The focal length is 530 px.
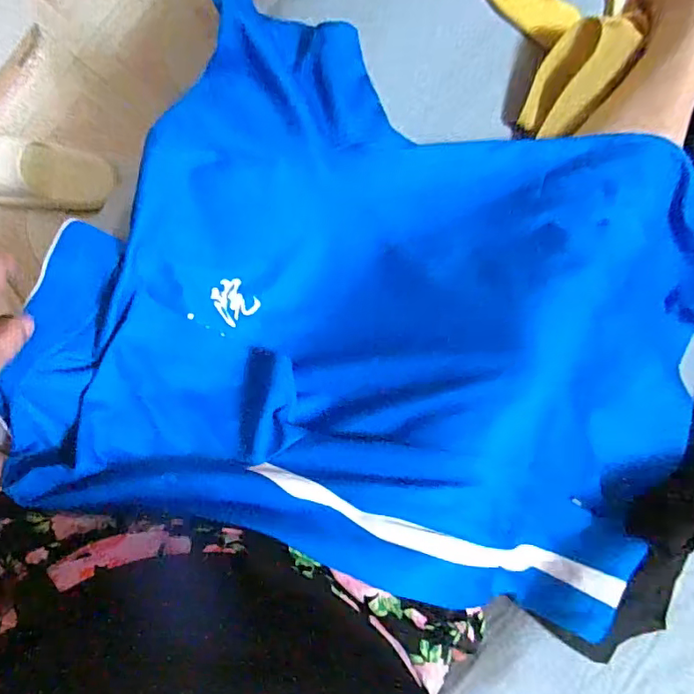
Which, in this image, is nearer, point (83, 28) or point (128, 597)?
point (128, 597)

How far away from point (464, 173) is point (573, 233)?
0.11 m

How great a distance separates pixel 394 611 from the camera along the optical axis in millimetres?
402

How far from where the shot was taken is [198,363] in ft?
1.63

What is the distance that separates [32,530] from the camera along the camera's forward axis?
39.5 centimetres

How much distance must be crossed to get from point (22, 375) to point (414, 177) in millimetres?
396

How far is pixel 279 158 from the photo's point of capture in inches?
20.82

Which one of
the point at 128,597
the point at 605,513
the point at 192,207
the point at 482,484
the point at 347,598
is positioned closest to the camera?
the point at 128,597

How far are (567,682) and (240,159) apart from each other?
64.6 centimetres

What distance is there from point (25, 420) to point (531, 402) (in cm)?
43.5

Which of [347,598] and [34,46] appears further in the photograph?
[34,46]

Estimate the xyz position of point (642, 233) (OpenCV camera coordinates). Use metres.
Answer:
(0.233, -0.081, 0.522)

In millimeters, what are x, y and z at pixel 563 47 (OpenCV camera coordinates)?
(175, -246, 570)

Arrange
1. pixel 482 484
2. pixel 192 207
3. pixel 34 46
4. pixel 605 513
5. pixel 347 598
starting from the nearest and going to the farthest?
pixel 347 598, pixel 482 484, pixel 192 207, pixel 605 513, pixel 34 46

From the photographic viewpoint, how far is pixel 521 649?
57.7cm

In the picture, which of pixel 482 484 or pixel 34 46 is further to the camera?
pixel 34 46

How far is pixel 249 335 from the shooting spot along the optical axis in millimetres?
516

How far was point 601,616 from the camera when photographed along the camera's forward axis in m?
0.57

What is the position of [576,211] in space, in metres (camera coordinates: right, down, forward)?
(0.181, -0.102, 0.522)

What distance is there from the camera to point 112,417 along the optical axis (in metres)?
0.45

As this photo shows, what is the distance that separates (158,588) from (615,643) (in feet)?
1.68

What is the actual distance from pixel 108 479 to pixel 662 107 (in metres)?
0.59

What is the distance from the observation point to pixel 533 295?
47.9 centimetres
